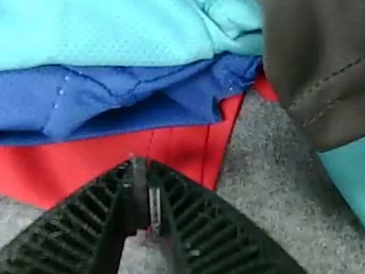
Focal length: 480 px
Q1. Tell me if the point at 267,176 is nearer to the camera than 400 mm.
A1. Yes.

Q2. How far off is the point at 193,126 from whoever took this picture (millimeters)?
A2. About 156 mm.

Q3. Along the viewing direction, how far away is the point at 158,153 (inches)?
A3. About 6.0 in.

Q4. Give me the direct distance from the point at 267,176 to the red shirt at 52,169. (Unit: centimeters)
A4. About 6.9 cm.

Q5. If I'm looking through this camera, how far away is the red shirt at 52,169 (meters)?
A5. About 0.148 m.

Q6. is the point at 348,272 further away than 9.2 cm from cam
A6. Yes.

